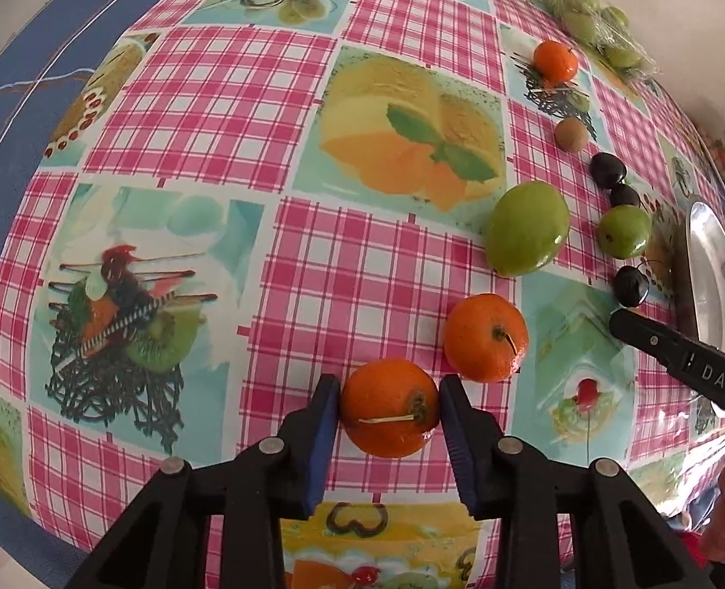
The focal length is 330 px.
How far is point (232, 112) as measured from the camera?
147mm

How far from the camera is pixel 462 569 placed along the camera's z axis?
121mm

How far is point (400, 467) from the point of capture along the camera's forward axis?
0.428 feet

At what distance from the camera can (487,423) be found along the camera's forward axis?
8.2 cm

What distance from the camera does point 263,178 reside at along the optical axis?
5.64 inches

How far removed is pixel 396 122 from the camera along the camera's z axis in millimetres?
165

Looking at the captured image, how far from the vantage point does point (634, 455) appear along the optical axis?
15.8 cm

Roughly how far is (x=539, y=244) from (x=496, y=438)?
0.096 metres

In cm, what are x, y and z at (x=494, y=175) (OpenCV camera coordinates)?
(7.5, -6.9, 17.2)

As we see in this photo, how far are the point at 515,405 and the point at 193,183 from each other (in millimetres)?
189

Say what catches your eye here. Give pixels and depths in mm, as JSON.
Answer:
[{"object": "large green oval fruit", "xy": [527, 229], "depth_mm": 134}, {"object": "pale stem", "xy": [388, 419], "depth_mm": 97}, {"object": "pink checked vinyl tablecloth", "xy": [216, 89], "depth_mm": 148}, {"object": "dark cherry", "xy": [630, 288], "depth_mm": 162}, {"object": "smaller green round fruit", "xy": [624, 232], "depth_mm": 155}]

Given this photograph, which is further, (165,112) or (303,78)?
(303,78)

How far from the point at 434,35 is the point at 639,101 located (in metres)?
0.311

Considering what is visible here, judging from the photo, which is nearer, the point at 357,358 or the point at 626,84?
the point at 357,358

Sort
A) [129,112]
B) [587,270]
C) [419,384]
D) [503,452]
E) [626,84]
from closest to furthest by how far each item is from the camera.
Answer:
[503,452] → [419,384] → [129,112] → [587,270] → [626,84]

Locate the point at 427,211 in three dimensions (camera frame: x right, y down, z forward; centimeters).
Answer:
(3.2, -4.1, 15.7)

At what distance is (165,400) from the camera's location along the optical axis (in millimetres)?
116

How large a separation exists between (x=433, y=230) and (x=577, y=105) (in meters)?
0.216
